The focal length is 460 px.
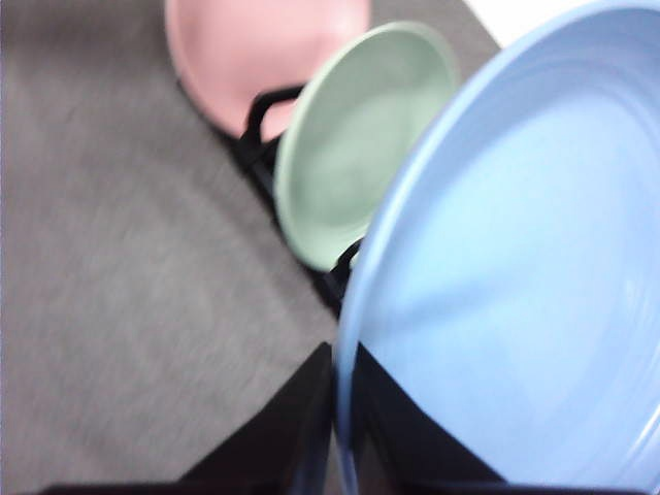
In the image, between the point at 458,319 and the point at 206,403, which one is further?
the point at 206,403

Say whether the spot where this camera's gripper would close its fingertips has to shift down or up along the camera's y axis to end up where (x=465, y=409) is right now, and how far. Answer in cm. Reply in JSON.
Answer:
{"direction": "down", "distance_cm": 2.2}

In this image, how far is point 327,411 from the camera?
10.3 centimetres

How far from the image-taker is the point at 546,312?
0.157m

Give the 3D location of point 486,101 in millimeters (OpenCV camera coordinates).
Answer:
(40, -39, 126)

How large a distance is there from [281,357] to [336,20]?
321 mm

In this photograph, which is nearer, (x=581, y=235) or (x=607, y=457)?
(x=581, y=235)

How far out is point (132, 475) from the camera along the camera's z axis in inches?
11.17

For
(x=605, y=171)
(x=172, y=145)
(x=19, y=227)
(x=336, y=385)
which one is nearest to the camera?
(x=336, y=385)

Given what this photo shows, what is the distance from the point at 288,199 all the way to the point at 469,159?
0.640ft

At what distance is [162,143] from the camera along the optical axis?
39.4 cm

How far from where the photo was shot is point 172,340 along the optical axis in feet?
1.076

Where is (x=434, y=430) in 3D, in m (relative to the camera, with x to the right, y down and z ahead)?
(0.016, 0.031, 0.078)

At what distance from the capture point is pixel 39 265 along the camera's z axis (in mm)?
312

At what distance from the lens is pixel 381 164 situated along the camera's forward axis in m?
0.407

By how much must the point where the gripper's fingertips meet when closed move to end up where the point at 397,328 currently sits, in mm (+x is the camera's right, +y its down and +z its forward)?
(16, -6, 7)

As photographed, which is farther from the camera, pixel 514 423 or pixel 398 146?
pixel 398 146

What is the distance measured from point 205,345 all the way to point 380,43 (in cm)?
24.5

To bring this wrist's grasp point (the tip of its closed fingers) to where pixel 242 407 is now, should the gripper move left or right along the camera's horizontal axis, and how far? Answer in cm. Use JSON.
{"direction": "left", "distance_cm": 6.8}

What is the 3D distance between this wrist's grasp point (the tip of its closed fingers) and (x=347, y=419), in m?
0.022

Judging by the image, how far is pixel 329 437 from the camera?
0.108m

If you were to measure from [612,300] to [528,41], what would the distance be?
10.4 centimetres

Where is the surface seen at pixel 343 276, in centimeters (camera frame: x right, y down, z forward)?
(0.5, 2.5, 37.6)

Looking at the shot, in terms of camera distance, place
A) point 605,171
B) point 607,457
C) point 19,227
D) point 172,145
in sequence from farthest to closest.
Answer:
point 172,145 → point 19,227 → point 607,457 → point 605,171

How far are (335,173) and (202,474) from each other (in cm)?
31.5

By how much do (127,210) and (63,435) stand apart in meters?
0.160

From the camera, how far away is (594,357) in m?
0.172
